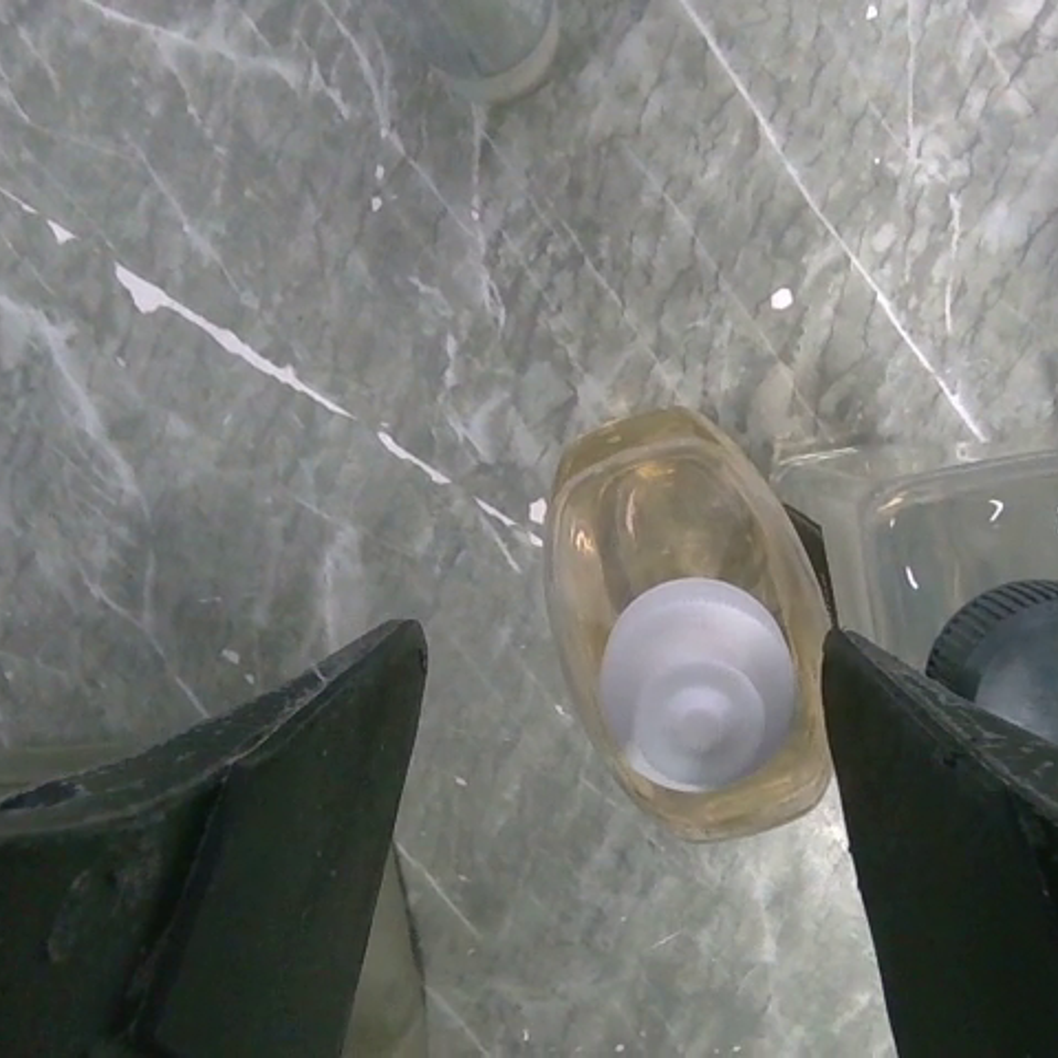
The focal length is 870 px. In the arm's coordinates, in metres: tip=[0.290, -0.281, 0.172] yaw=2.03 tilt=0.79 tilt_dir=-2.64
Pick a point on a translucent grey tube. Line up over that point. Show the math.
Translucent grey tube: pixel (494, 45)
Where the gripper would land: (635, 643)
Offset right in the image ≈ -0.048 m
Offset up in the image ≈ 0.154 m
Image right, in the arm's axes = (cos(yaw), sin(yaw)) = (cos(2.03), sin(2.03)) = (-0.443, 0.896)
Image up, in the arm's axes = (-sin(yaw), cos(yaw)) = (-0.896, -0.443)
Move = offset right · image right + offset up · image up = -0.048 · (-0.443, 0.896) + 0.154 · (-0.896, -0.443) = (-0.117, -0.111) m
New position = tip + move = (0.290, -0.281) + (-0.117, -0.111) = (0.173, -0.392) m
Distance to move = √((-0.117)² + (-0.111)²) = 0.161 m
Lined up already (within 0.02 m)? 0.161 ≥ 0.02, so no
